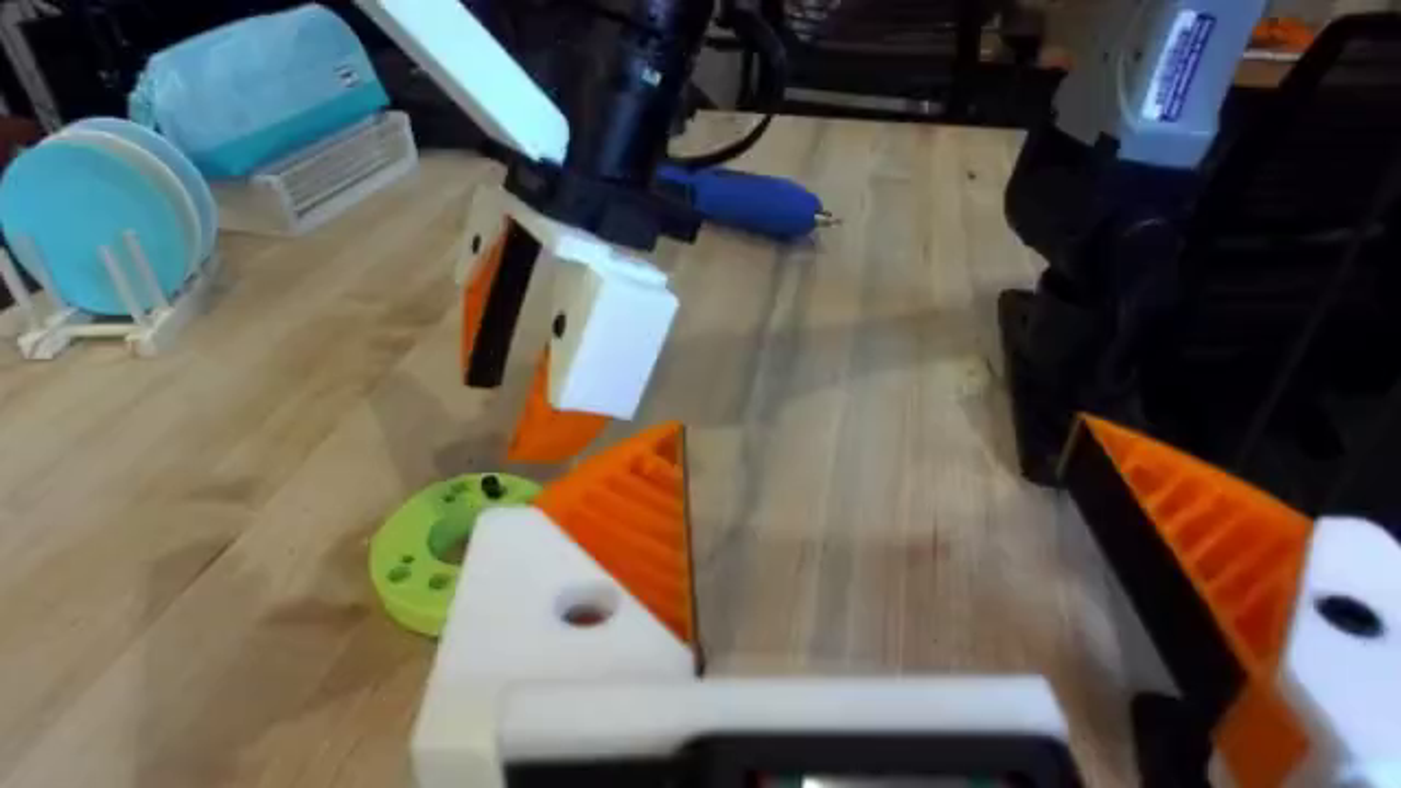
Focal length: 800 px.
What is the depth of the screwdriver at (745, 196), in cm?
62.1
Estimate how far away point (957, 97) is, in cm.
172.7
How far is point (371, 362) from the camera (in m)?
0.515
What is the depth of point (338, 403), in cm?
48.0
